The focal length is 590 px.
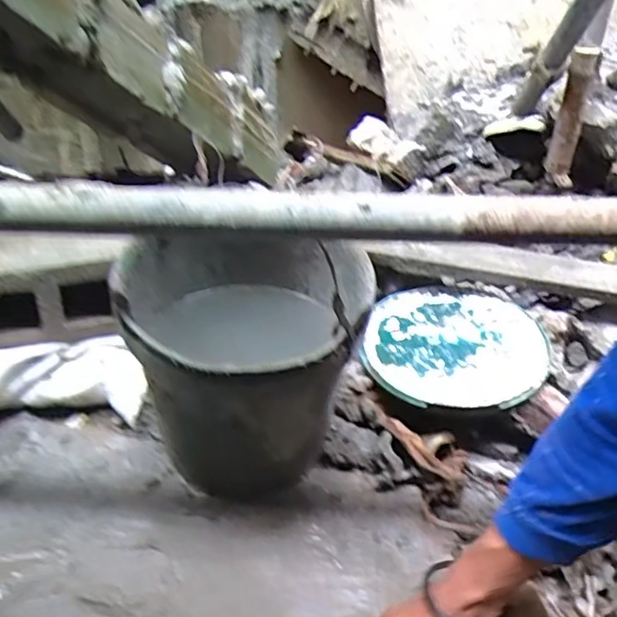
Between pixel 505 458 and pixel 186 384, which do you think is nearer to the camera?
pixel 186 384

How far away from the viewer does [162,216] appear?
57.4cm

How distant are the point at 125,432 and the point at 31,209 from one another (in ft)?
1.529

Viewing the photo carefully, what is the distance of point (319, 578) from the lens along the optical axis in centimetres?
74.9

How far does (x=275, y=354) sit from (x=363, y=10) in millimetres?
1040

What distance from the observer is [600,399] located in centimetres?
36.1

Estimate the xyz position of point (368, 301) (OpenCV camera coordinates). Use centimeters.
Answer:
(7.0, -0.8, 69.1)

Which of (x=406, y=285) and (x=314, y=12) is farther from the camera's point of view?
(x=314, y=12)

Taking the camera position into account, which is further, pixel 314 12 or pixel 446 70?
pixel 314 12

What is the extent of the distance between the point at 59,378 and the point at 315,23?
1.136m

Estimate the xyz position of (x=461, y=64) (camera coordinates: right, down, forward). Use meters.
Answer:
(0.363, -0.576, 1.387)

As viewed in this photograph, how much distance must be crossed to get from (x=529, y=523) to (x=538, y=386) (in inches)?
21.25

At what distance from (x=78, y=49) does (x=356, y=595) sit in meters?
0.996

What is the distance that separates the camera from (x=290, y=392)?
64.5cm

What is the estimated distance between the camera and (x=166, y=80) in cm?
122.1

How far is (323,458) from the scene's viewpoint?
90.7 centimetres

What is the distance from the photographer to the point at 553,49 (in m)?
0.999

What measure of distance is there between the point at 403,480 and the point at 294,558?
195 millimetres

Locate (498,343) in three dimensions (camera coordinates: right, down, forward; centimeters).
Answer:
(30.6, 5.7, 94.6)

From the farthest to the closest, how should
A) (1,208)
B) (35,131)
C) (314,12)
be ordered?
1. (35,131)
2. (314,12)
3. (1,208)

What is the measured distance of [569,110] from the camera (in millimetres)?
1106

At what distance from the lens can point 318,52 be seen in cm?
158.3

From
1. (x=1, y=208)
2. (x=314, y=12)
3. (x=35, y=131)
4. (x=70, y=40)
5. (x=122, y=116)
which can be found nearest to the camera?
(x=1, y=208)
